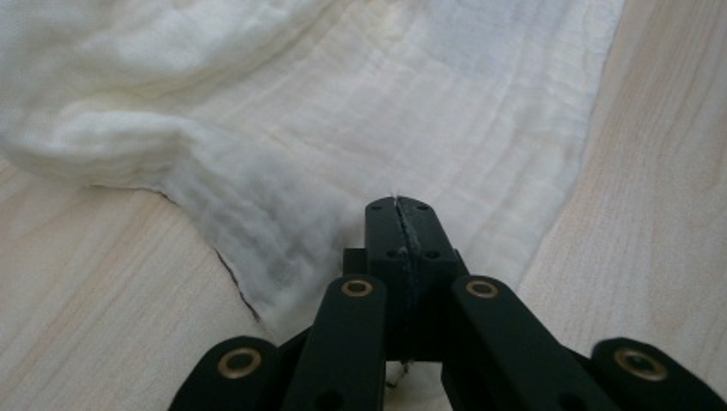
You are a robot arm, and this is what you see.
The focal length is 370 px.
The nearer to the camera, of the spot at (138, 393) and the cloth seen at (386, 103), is the spot at (138, 393).
